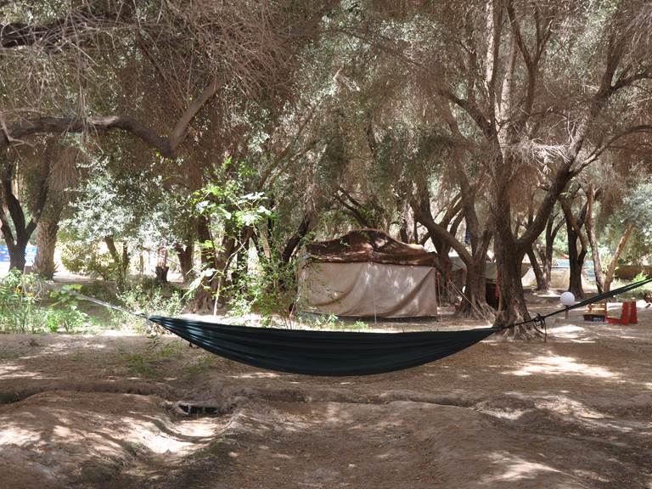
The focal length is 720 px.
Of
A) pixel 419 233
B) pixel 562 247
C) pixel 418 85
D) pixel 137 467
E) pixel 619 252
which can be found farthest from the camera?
pixel 562 247

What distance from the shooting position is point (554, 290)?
77.8 feet

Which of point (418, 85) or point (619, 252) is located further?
point (619, 252)

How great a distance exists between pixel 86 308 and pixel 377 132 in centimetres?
681

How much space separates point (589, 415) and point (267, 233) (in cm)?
631

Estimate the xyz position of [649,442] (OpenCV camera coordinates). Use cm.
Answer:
(213, 131, 476)

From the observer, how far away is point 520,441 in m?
4.58

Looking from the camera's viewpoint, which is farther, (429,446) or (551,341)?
(551,341)

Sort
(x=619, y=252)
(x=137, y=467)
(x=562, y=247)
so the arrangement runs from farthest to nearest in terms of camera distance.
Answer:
1. (x=562, y=247)
2. (x=619, y=252)
3. (x=137, y=467)

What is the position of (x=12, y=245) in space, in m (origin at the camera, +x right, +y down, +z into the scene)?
(-6.84, 0.03, 15.70)

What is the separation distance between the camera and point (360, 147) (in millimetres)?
11836

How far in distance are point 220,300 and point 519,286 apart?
19.6 feet

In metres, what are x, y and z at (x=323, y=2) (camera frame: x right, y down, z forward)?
(-0.02, -2.17, 6.46)

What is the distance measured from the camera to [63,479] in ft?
11.9

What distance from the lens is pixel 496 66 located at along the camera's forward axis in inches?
358

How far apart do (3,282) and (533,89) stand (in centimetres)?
722

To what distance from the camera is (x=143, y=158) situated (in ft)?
24.5

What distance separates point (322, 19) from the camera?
6.84m

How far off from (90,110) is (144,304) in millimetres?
4007

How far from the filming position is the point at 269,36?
5164mm

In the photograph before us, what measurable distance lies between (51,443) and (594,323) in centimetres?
1069

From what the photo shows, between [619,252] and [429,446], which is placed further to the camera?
[619,252]

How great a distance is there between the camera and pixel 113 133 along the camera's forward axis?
7066 millimetres
